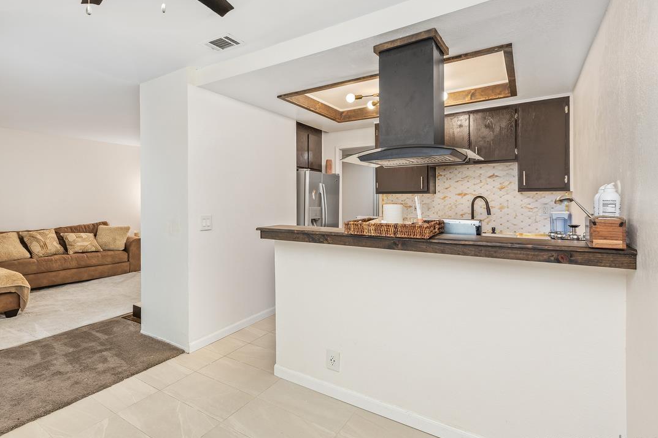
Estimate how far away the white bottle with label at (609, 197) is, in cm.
148.3
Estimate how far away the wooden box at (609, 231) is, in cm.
139.9
